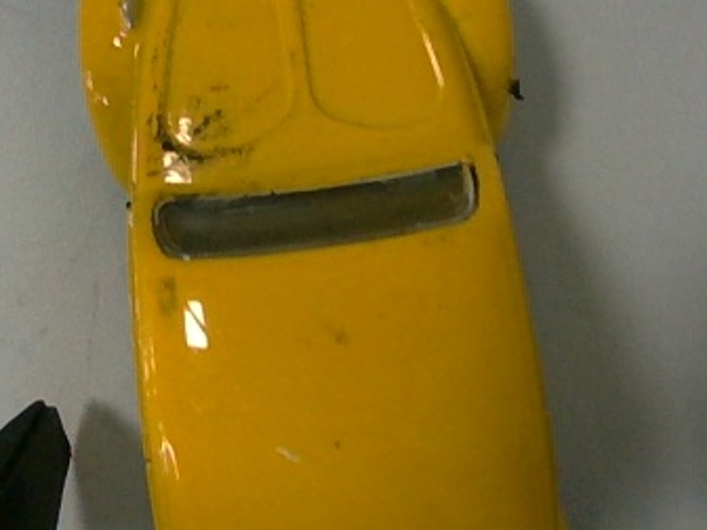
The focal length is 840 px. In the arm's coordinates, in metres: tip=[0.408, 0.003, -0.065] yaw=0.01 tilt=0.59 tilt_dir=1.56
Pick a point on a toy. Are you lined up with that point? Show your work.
Toy: at (329, 339)
Spot straight below the gripper: (363, 408)
Error right in the picture ~ -0.006 m
Error up in the picture ~ 0.009 m
Picture right, in the arm's axes = (cos(yaw), sin(yaw)) = (cos(0.01), sin(0.01)) = (1.000, 0.010)
Picture up, in the arm's axes = (-sin(yaw), cos(yaw)) = (-0.010, 1.000)
Move = error right * picture right + error up * picture up = -0.006 * (1.000, 0.010) + 0.009 * (-0.010, 1.000) = (-0.006, 0.009) m
Goal = tip + move = (0.408, 0.003) + (-0.006, 0.009) = (0.402, 0.012) m
Length of the move = sqrt((-0.006)**2 + 0.009**2) = 0.011 m
Lined up (within 0.02 m)? 0.011 < 0.02, so yes
